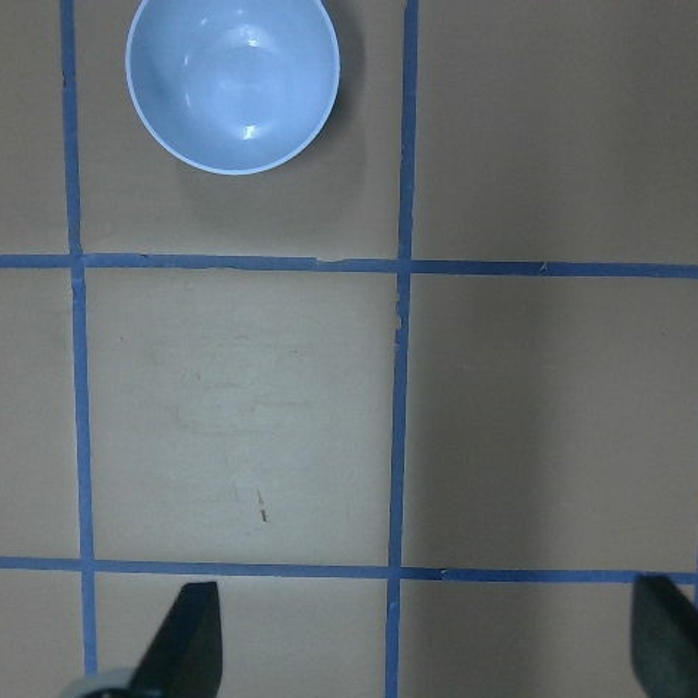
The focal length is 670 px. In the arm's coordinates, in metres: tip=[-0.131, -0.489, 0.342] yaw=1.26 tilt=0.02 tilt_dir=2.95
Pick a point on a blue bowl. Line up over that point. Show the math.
Blue bowl: pixel (231, 80)
Going straight down, the gripper lands at: (390, 383)
Offset right in the picture: about -0.106 m
Offset up in the picture: about 0.220 m
Picture right, in the arm's axes = (cos(yaw), sin(yaw)) = (cos(1.26), sin(1.26)) = (0.306, 0.952)
Picture up, in the arm's axes = (-sin(yaw), cos(yaw)) = (-0.952, 0.306)
Move = offset right * picture right + offset up * picture up = -0.106 * (0.306, 0.952) + 0.220 * (-0.952, 0.306) = (-0.242, -0.034) m
Target = tip + move = (-0.131, -0.489) + (-0.242, -0.034) = (-0.373, -0.523) m
Length of the move = sqrt((-0.242)^2 + (-0.034)^2) = 0.244 m
Lined up to begin with (within 0.02 m)? 0.244 >= 0.02, so no
